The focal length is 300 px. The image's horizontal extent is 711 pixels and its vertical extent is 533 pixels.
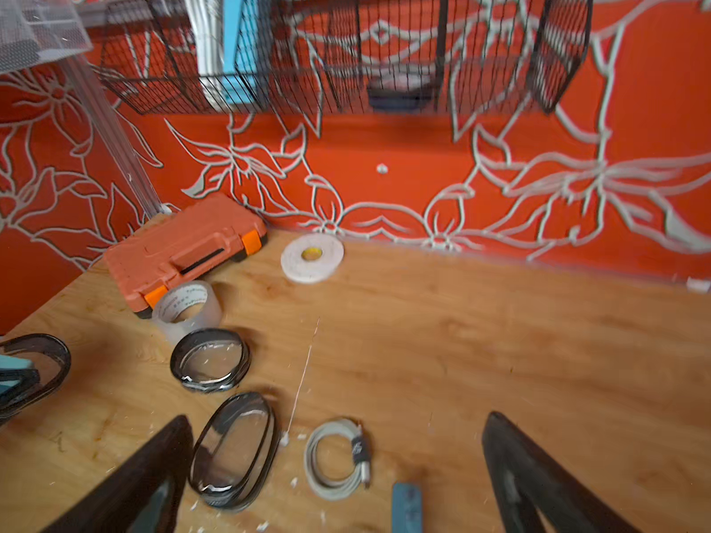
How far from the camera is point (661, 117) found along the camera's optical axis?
406 mm

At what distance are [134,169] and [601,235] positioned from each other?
996 mm

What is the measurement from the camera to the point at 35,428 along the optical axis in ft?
1.244

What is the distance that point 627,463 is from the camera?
328 millimetres

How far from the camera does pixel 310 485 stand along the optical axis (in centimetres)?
32.2

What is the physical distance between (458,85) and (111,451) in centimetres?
62.0

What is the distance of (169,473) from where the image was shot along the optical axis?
0.081m

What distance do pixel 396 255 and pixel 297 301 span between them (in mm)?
207

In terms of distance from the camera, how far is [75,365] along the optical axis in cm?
44.5

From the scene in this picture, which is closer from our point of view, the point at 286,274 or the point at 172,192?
the point at 286,274

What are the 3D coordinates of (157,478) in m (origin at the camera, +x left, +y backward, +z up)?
(0.052, -0.076, -0.051)

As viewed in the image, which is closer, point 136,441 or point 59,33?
point 136,441

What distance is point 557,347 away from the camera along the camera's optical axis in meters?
0.425

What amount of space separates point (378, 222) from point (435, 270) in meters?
0.154

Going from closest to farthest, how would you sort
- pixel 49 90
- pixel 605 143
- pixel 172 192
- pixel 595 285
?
pixel 605 143 < pixel 595 285 < pixel 49 90 < pixel 172 192

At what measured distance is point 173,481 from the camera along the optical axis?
0.083 m

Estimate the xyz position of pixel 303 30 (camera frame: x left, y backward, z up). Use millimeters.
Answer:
(79, -438, 331)

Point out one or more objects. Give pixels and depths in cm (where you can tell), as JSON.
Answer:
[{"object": "teal plug adapter", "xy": [9, 362], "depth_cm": 32.2}, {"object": "coiled white cable", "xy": [336, 456]}]
